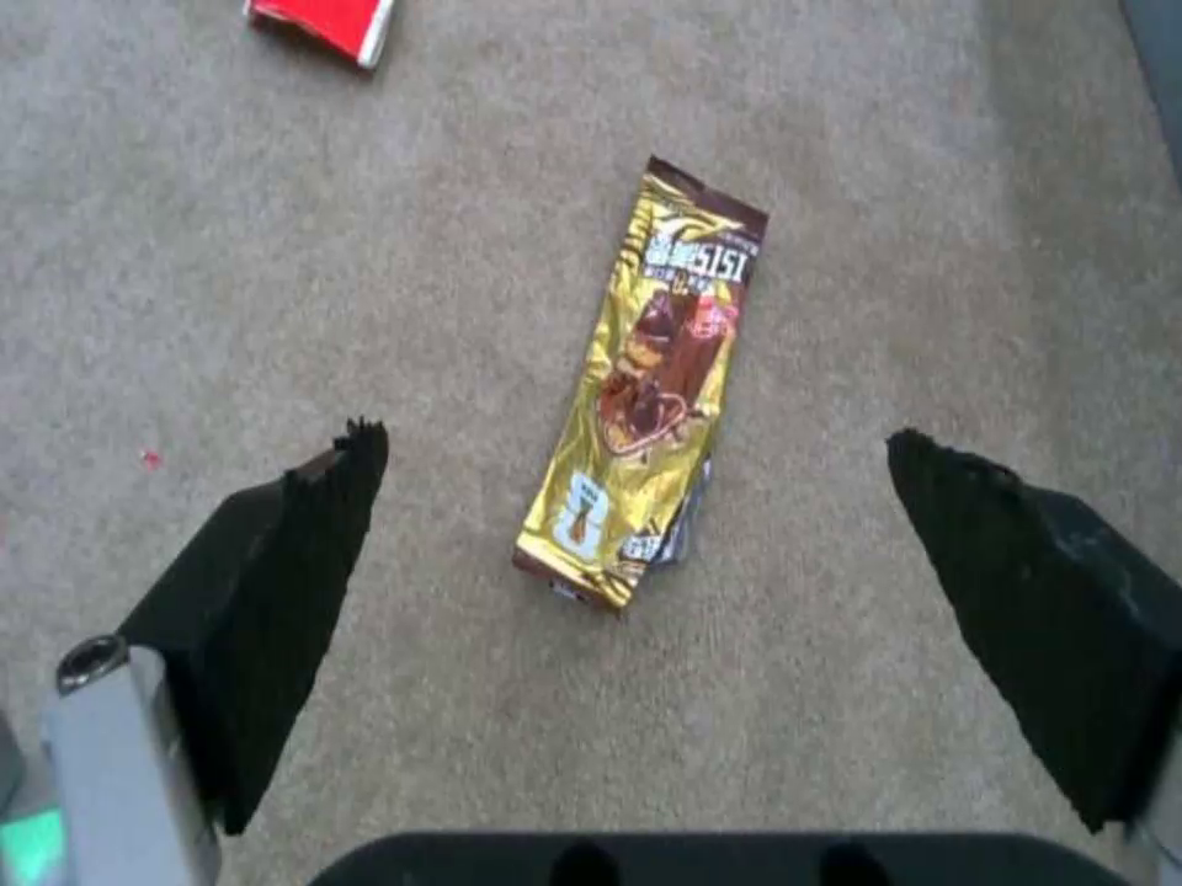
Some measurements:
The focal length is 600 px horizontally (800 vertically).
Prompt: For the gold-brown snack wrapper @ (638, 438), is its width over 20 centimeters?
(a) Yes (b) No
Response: b

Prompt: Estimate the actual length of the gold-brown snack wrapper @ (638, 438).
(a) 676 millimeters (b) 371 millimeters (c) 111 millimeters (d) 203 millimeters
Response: d

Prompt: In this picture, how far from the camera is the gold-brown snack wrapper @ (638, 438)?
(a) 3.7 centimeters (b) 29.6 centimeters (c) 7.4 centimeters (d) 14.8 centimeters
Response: b

